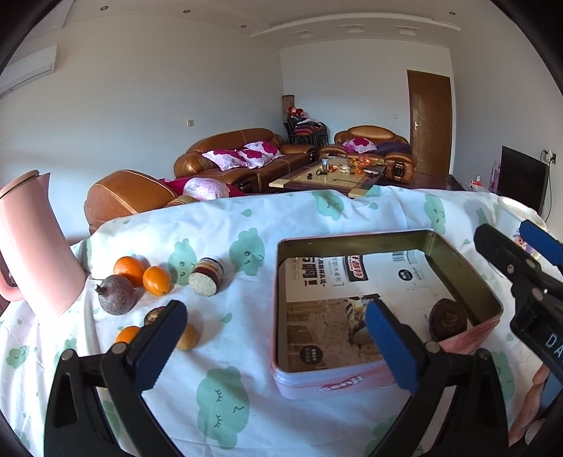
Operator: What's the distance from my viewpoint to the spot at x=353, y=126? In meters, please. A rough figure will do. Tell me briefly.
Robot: The spot at x=353, y=126 has a depth from the camera of 3.62 m.
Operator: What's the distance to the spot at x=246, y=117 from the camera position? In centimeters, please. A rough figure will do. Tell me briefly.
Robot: In camera coordinates, the spot at x=246, y=117 has a depth of 320 cm.
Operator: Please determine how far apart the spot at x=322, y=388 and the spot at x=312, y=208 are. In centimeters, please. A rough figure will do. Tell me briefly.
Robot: The distance separating the spot at x=322, y=388 and the spot at x=312, y=208 is roughly 21 cm.
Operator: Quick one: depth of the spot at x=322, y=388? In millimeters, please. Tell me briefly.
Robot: The estimated depth of the spot at x=322, y=388 from the camera is 112 mm.
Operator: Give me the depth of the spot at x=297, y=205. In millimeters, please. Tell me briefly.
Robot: The z-distance from the camera to the spot at x=297, y=205 is 277 mm.
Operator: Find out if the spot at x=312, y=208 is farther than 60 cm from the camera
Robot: No
